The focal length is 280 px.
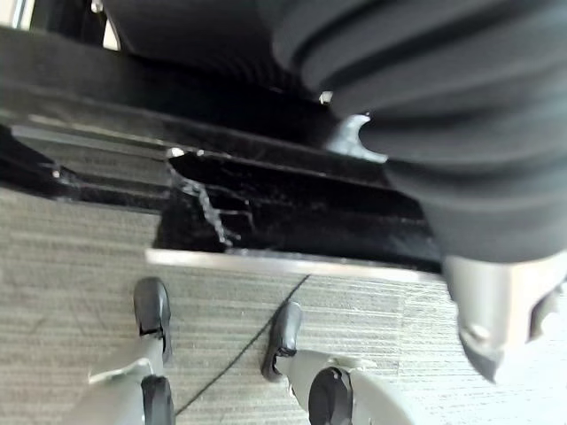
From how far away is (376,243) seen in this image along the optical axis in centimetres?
10.4

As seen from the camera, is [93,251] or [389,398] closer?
[389,398]

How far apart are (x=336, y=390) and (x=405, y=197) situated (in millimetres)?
332

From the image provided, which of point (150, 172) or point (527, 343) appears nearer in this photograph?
point (527, 343)

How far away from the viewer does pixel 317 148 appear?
0.082 metres

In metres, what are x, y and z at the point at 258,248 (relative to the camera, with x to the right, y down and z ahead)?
(-0.013, 0.008, 0.112)

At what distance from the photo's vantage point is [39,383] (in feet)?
1.802

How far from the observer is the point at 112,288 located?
0.579m

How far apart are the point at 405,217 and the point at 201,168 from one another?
0.086 meters

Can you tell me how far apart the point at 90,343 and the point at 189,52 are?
69.4 centimetres

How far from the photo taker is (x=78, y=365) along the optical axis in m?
0.567

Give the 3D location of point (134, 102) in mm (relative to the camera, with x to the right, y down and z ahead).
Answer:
(-53, -43, 94)

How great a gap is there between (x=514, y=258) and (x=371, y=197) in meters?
0.053

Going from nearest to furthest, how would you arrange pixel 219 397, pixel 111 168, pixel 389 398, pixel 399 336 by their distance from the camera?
pixel 111 168
pixel 389 398
pixel 219 397
pixel 399 336

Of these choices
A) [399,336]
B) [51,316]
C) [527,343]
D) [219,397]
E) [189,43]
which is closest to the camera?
[189,43]

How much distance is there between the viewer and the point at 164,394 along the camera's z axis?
314 mm

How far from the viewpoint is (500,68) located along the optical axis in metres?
0.048

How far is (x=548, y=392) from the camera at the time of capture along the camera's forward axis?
940mm

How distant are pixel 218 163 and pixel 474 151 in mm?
76

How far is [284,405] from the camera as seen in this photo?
681 mm

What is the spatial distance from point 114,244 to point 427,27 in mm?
662

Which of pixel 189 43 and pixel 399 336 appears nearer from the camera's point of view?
pixel 189 43

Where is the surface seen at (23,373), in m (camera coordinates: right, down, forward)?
(-0.527, 0.286, 0.542)
